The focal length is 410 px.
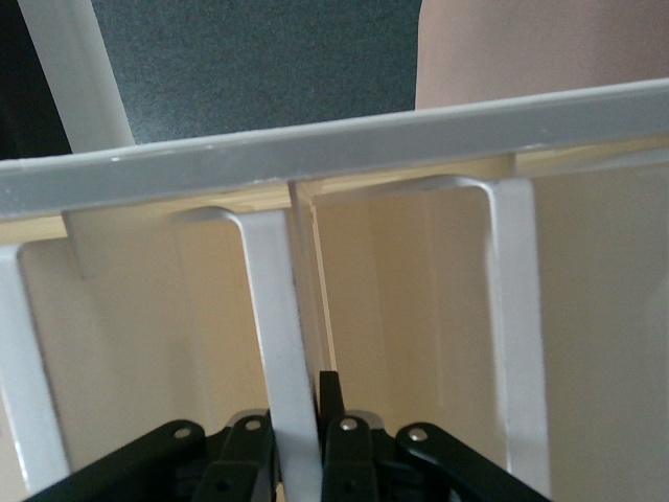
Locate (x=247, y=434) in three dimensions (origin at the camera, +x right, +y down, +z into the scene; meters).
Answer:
(-0.025, 0.050, 0.113)

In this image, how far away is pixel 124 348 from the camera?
0.439 feet

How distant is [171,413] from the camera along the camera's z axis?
149mm

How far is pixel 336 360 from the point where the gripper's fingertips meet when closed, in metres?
0.048

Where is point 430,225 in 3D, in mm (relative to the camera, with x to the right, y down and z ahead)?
(35, -11, 155)

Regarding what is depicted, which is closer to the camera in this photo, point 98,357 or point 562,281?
point 98,357

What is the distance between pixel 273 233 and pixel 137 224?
5.7cm

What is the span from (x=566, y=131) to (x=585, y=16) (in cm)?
15.6

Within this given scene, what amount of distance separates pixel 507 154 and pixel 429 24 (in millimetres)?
420

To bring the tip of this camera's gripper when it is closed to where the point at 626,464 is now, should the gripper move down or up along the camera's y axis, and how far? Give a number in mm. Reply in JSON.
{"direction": "down", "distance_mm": 26}

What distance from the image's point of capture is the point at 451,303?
142mm

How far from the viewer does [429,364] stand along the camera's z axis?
0.562 ft

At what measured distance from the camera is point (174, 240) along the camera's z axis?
0.483 ft

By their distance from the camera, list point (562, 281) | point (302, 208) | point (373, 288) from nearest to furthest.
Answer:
1. point (302, 208)
2. point (562, 281)
3. point (373, 288)

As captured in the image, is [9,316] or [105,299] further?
[105,299]

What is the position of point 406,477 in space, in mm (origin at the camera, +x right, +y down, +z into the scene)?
(18, 59, 107)

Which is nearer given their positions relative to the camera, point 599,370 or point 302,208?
point 302,208

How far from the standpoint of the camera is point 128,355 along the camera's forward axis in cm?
13.5

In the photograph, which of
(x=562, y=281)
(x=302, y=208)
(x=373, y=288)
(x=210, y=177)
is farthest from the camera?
(x=373, y=288)

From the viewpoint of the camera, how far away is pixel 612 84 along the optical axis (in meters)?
0.191

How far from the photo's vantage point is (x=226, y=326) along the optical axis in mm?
169

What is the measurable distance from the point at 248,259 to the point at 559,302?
0.120 m

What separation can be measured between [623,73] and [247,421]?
21.5 cm

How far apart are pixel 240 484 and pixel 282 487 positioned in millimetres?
38

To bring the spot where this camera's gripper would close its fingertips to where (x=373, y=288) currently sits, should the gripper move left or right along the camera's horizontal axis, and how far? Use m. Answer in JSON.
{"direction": "right", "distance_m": 0.029}

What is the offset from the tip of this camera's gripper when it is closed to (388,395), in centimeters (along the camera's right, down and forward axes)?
(3.8, 1.5, 5.7)

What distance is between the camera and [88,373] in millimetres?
118
